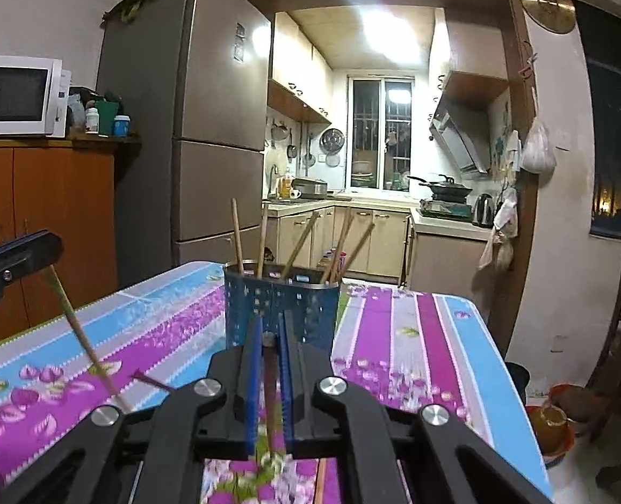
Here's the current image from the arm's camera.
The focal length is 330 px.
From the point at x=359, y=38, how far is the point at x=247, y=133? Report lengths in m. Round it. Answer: 2.0
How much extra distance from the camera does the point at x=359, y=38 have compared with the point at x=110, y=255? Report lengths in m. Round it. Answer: 1.5
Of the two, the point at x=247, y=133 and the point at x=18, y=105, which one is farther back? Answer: point at x=247, y=133
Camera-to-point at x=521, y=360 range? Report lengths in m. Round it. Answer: 1.4
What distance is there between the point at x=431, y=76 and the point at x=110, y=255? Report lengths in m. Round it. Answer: 3.0
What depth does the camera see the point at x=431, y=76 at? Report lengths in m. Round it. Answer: 2.7
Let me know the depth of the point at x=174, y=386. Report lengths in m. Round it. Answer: 0.4
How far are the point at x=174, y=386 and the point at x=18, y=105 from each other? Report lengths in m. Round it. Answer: 0.9
